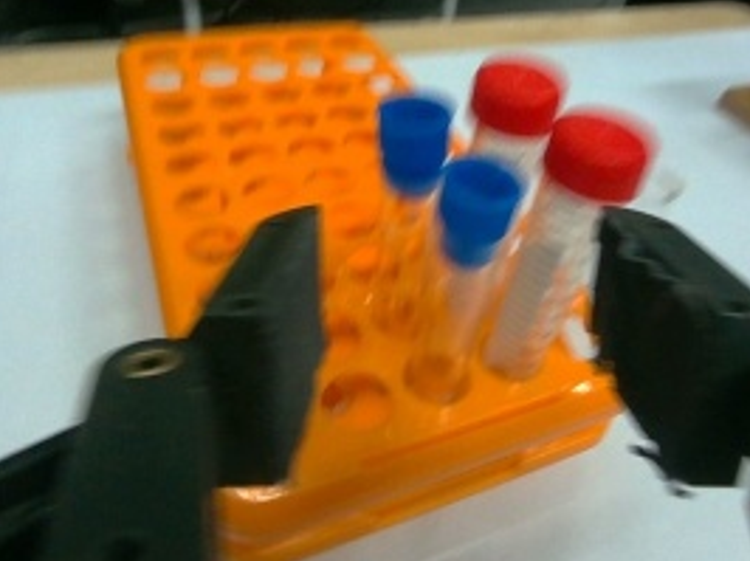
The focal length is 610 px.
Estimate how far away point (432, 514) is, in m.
0.183
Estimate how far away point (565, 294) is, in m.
0.143
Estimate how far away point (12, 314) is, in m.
0.221
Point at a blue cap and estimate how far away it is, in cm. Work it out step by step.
Location: (483, 187)
Edge pixels: (452, 261), (492, 162)
Apparent span = √((492 − 452)² + (261 − 162)²) = 107 px
True span ≈ 2.3 cm
Depth = focal length × true span ÷ apparent span = 610 × 2.3 ÷ 107 = 13.1 cm
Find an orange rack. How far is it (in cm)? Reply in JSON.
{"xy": [252, 100], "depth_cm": 26.1}
